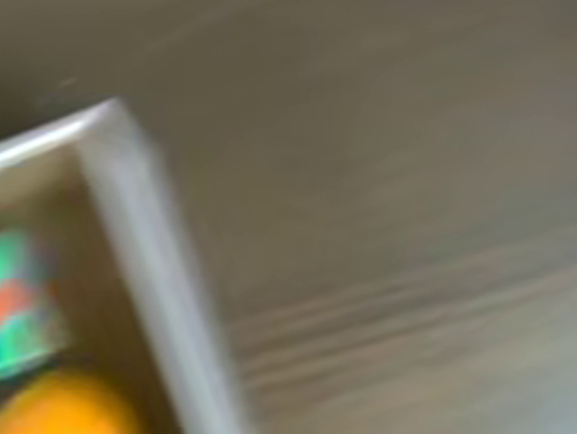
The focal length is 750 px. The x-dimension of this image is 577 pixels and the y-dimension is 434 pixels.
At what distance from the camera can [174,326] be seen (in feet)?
0.90

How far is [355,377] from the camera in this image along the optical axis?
366mm

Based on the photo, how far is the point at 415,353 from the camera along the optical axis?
368mm

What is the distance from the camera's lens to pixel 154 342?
0.36m

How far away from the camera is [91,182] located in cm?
37.0

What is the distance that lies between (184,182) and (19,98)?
98 mm

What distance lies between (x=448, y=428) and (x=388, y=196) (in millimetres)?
111

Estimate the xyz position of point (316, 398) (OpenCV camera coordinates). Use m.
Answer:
(0.012, 0.086, 0.364)

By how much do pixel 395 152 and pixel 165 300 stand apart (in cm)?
15.1

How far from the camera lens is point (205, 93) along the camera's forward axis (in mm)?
378

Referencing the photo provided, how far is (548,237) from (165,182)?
0.18 metres

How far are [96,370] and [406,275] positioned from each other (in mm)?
156

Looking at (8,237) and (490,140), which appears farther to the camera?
(490,140)

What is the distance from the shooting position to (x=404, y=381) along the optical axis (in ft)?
1.20

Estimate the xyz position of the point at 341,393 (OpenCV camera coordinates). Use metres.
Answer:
(0.024, 0.083, 0.365)

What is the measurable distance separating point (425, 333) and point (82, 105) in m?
0.20

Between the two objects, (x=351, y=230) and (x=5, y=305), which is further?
(x=351, y=230)

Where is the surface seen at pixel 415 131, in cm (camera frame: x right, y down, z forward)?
(5.7, -4.0, 37.9)

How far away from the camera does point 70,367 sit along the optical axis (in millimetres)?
360

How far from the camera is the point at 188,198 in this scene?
37.2cm

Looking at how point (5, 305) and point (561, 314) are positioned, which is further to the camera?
point (561, 314)
